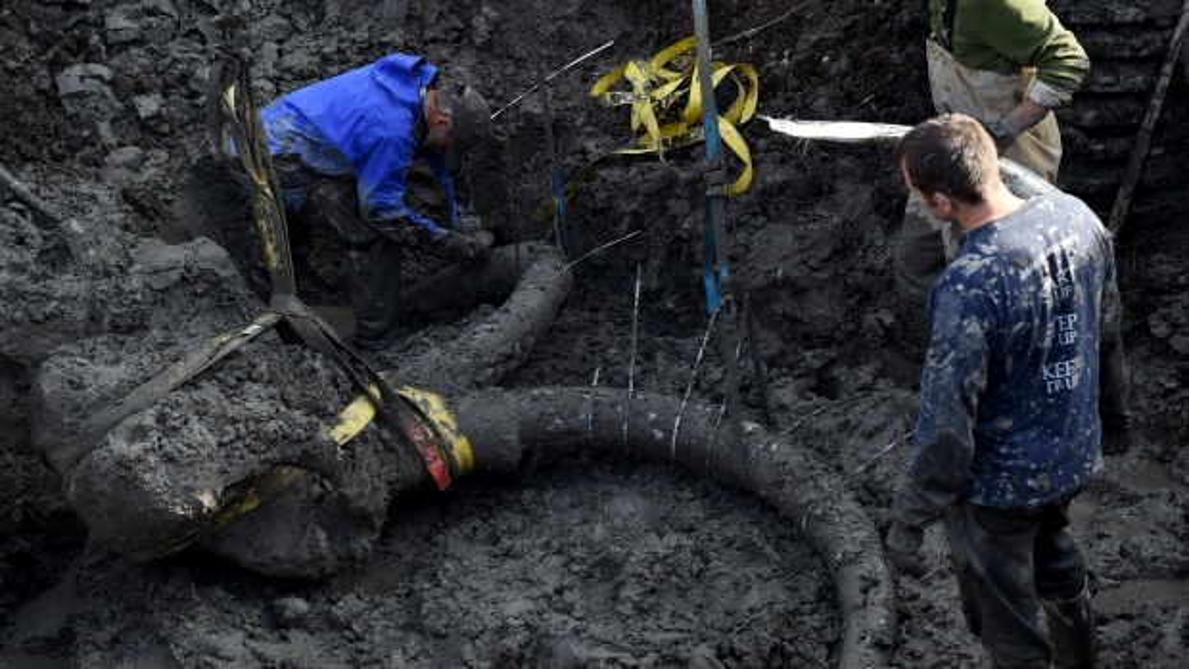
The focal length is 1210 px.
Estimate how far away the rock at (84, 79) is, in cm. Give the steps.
Edge pixels: (55, 82), (113, 74)
Real size ≈ 29.6 cm
Size in the image = sqrt((113 - 55)^2 + (82 - 74)^2) = 59 px
Distance from the camera = focal length * real size / size in the image = 1210 * 29.6 / 59 = 607.1 cm
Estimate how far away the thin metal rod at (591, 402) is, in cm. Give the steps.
Edge pixels: (597, 363), (587, 440)
Real size ≈ 31.4 cm
Size in the image = sqrt((597 - 587)^2 + (440 - 363)^2) = 78 px
Distance from the camera = focal length * real size / size in the image = 1210 * 31.4 / 78 = 487.1 cm
